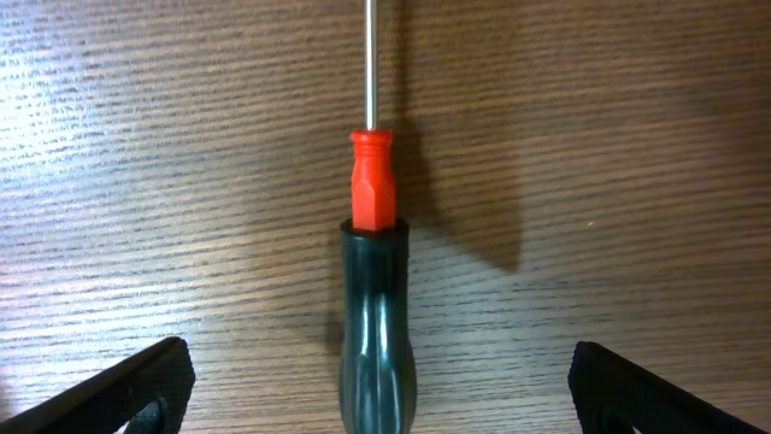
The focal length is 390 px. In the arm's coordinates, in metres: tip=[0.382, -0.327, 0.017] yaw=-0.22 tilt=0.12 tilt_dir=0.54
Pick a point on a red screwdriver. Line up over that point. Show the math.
Red screwdriver: pixel (378, 385)
Spot straight below the gripper: (378, 337)
Gap right in the picture ≈ 0.000 m
Gap up in the picture ≈ -0.015 m
Picture right, in the arm's axes = (cos(yaw), sin(yaw)) = (cos(-0.22), sin(-0.22)) = (0.976, -0.218)
Picture up, in the arm's axes = (-sin(yaw), cos(yaw)) = (0.218, 0.976)
Move = gap right × picture right + gap up × picture up = 0.000 × (0.976, -0.218) + (-0.015) × (0.218, 0.976) = (-0.003, -0.015) m
Goal = tip + move = (0.382, -0.327) + (-0.003, -0.015) = (0.379, -0.342) m
Length of the move = √((-0.003)² + (-0.015)²) = 0.015 m
Lined up already (within 0.02 m)? 0.015 < 0.02, so yes
